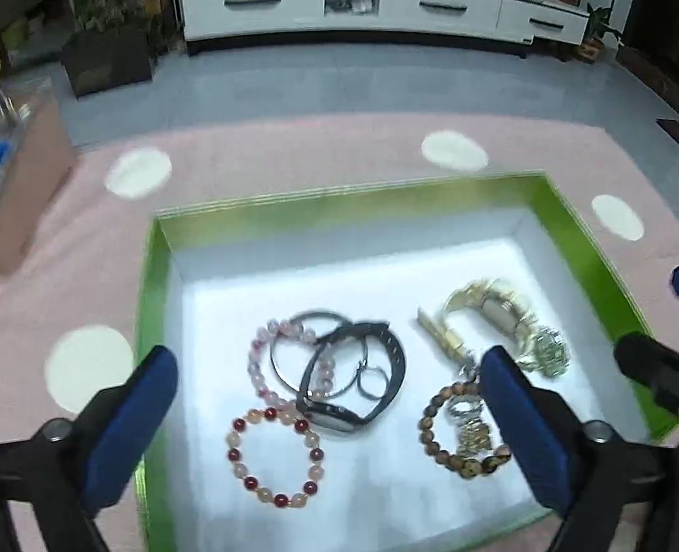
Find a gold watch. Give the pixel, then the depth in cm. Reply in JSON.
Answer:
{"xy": [501, 312], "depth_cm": 24.8}

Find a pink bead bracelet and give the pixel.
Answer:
(261, 364)

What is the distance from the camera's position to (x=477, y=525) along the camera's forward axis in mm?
188

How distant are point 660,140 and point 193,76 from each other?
2.161 meters

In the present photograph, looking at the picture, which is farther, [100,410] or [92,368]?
[92,368]

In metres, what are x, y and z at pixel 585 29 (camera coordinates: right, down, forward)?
(1.465, -1.379, 1.637)

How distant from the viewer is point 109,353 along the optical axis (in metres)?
0.239

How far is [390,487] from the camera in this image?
202 millimetres

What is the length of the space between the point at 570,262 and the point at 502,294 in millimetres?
66

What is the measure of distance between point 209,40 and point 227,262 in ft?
5.297

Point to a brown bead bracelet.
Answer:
[462,437]

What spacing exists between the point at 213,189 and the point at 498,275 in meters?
0.255

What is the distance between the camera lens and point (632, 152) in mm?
1259

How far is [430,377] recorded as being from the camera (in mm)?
244

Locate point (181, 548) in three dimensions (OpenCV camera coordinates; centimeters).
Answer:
(-7.3, 13.3, 14.6)

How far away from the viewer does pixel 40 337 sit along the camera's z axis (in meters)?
0.237

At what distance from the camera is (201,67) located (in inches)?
55.09

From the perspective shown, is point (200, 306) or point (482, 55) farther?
point (482, 55)

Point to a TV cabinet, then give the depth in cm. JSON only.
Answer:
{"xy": [379, 5], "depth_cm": 139.6}

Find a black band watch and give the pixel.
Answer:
(352, 376)

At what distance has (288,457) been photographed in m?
0.209

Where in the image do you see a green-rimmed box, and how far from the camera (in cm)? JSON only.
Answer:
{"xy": [203, 538], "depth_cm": 17.5}

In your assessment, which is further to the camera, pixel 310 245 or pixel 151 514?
pixel 310 245
